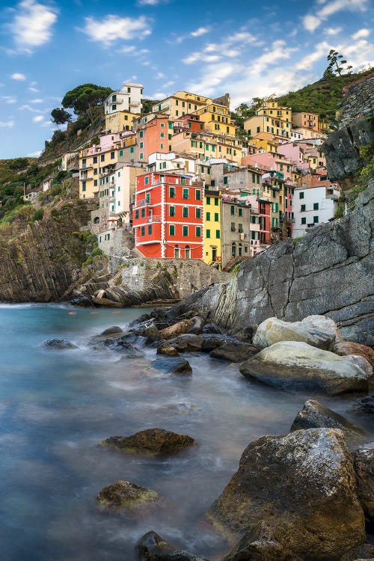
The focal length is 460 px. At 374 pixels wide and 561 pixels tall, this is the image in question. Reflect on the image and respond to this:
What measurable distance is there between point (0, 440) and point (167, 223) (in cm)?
4562

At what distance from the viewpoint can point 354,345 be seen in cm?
1366

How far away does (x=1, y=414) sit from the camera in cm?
1059

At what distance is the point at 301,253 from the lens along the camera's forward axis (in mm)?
18594

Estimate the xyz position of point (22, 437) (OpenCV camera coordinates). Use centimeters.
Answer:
(-322, 308, 898)

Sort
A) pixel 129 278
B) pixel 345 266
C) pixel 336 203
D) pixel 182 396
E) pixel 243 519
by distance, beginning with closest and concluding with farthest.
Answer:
pixel 243 519 < pixel 182 396 < pixel 345 266 < pixel 129 278 < pixel 336 203

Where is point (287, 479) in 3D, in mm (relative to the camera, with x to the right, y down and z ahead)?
(1241, 2449, 5645)

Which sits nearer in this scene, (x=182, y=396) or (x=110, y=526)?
(x=110, y=526)

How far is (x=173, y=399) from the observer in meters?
11.8

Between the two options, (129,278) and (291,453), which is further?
(129,278)

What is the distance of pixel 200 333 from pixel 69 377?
8.44 meters

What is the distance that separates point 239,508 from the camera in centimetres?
573

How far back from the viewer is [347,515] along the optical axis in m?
5.18

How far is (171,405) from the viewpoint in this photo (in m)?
11.3

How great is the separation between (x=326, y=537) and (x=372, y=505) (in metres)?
0.80

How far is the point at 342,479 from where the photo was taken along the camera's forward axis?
5.33 metres

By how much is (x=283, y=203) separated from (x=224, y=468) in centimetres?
6559

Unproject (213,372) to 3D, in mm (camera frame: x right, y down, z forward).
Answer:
(870, 3003, 15000)

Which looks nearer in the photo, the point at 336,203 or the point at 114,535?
the point at 114,535

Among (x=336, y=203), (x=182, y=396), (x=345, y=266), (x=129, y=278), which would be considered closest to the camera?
(x=182, y=396)

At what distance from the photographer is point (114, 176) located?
68688mm

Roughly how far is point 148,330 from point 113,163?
58476 millimetres

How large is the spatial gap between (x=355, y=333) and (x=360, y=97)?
11825mm
